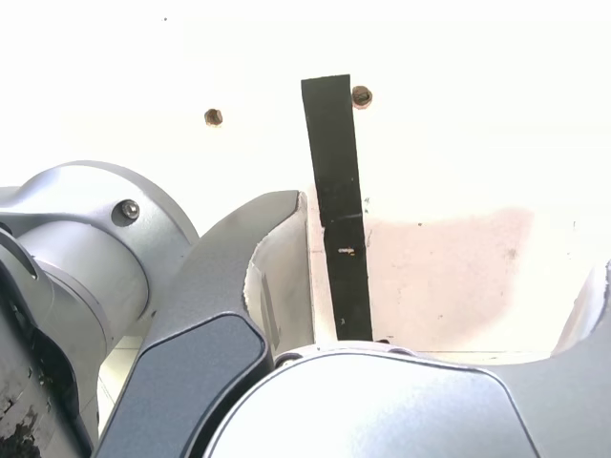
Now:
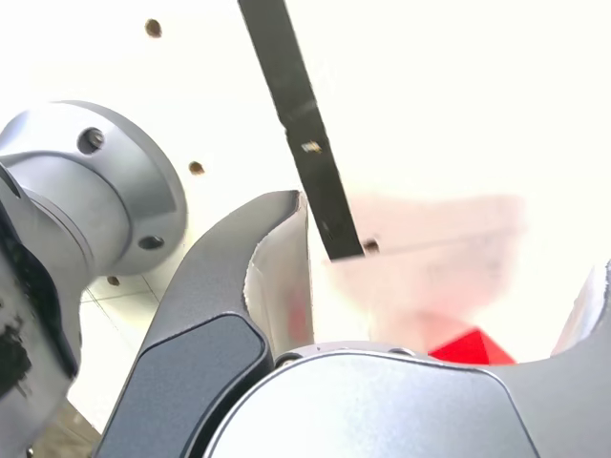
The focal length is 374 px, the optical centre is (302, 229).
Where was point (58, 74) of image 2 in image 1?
[100, 137]
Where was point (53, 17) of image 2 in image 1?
[110, 86]
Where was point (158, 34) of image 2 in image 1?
[217, 122]
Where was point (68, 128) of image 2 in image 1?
[102, 196]
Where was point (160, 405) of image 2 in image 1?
on the gripper
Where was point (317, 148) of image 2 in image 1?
[351, 251]
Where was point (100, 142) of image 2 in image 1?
[134, 213]
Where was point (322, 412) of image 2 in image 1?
on the gripper
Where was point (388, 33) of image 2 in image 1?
[443, 168]
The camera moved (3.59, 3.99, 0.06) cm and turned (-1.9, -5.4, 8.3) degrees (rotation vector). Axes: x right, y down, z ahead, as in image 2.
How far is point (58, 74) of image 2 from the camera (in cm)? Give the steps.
Same point in image 1: (100, 137)
Lens distortion: small
Without the rotation = (100, 137) rotated by (1.9, 5.4, -8.3) degrees = (131, 155)
Disparity in y = 155 - 74 = 81 px
Pixels from centre = 155 - 229 = -74 px
Depth = (focal length · move down - pixels from centre · move ahead) / disparity = (374 · 3.99 - (-74) · 0.06) / 81 = (1492.26 - (-4.44)) / 81 = 1496.7 / 81 = 18.5 cm
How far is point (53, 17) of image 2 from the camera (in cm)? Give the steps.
Same point in image 1: (110, 86)
Lens distortion: small
Without the rotation = (110, 86) rotated by (1.9, 5.4, -8.3) degrees = (132, 104)
Disparity in y = 104 - 17 = 87 px
Pixels from centre = 104 - 229 = -125 px
Depth = (focal length · move down - pixels from centre · move ahead) / disparity = (374 · 3.99 - (-125) · 0.06) / 87 = (1492.26 - (-7.5)) / 87 = 1499.76 / 87 = 17.2 cm
